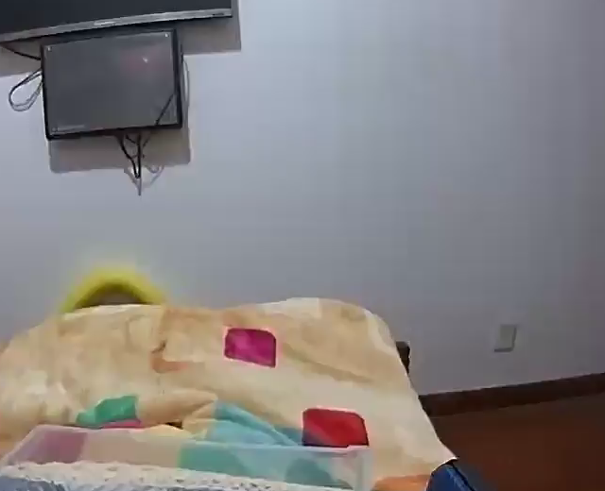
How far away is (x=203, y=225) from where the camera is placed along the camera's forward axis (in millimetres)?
1702

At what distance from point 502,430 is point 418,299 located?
522 millimetres

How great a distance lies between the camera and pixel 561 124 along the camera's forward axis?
6.006ft

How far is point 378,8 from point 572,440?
1.47 m

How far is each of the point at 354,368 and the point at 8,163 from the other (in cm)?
124.1

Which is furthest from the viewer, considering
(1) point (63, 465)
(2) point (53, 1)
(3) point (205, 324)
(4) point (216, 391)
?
(2) point (53, 1)

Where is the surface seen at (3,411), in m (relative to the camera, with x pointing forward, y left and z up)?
(0.737, 0.425, -0.236)

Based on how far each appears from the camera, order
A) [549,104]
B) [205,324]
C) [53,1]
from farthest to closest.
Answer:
[549,104] > [53,1] > [205,324]

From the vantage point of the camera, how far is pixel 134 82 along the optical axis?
1531 millimetres

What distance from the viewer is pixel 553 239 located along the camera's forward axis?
1.89 meters

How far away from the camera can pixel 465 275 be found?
73.19 inches

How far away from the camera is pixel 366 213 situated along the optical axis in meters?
1.77

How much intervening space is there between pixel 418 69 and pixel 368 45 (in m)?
0.17

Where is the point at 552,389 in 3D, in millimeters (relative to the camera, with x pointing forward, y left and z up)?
(1983, -945, -495)

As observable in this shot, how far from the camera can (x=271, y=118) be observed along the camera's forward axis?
1.68 m

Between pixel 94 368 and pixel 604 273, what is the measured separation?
1819 millimetres

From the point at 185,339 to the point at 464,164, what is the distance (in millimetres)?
1197

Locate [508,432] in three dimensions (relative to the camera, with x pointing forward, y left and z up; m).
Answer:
(1.772, -0.697, -0.585)

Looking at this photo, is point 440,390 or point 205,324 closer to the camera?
point 205,324

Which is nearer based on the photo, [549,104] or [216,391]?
[216,391]

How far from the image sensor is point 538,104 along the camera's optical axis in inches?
71.16

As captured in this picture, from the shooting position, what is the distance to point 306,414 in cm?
75.0

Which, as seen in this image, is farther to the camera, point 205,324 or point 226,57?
point 226,57
